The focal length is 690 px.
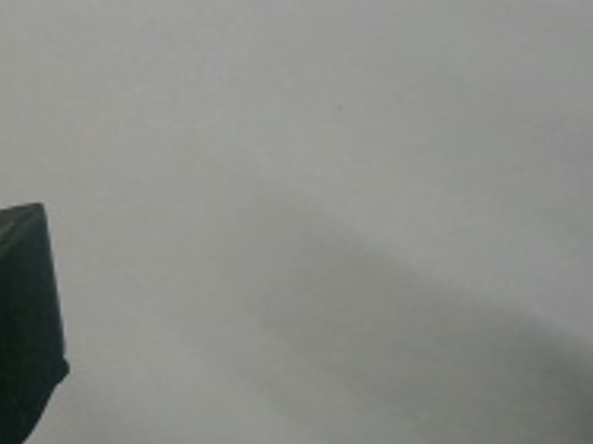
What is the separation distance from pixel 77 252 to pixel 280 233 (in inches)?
2.03

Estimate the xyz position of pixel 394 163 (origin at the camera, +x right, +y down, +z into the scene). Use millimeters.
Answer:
(22, -13, 153)

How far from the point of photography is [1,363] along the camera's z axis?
0.080 metres

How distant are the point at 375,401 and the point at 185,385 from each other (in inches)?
1.57

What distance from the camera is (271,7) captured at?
0.618 feet

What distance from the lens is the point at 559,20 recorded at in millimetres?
158

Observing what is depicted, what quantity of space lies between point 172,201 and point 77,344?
1.55 inches

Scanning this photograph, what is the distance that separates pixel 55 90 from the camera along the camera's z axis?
0.647ft

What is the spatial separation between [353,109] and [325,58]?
1.9cm

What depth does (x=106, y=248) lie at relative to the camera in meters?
0.165

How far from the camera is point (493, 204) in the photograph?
14.1cm

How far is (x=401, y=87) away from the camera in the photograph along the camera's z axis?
0.163 m

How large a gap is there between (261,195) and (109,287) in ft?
0.135

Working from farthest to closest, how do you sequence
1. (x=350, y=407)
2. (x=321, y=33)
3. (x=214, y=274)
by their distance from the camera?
(x=321, y=33) > (x=214, y=274) > (x=350, y=407)

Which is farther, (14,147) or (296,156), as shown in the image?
(14,147)

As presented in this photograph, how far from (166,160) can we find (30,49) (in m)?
0.071

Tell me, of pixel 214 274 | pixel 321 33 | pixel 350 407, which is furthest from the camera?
pixel 321 33

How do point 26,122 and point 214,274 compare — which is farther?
point 26,122

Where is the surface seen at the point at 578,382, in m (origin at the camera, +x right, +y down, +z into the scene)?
(0.050, 0.028, 0.120)

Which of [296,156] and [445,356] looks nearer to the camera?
[445,356]

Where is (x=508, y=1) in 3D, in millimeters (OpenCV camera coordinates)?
(51, -52, 165)

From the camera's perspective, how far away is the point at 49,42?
0.209 metres

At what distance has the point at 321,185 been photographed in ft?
0.511
